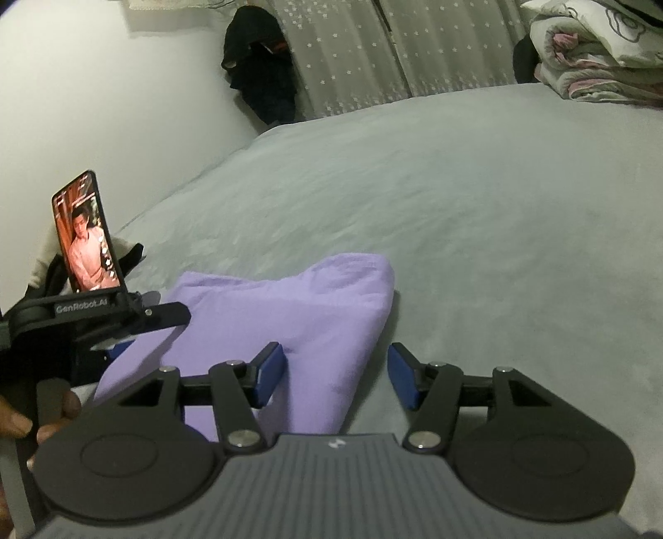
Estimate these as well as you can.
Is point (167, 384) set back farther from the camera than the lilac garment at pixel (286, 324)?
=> No
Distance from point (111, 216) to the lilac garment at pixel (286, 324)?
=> 66.9 inches
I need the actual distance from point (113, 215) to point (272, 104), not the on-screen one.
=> 56.7 inches
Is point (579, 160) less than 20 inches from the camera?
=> Yes
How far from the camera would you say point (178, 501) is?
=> 1.5 inches
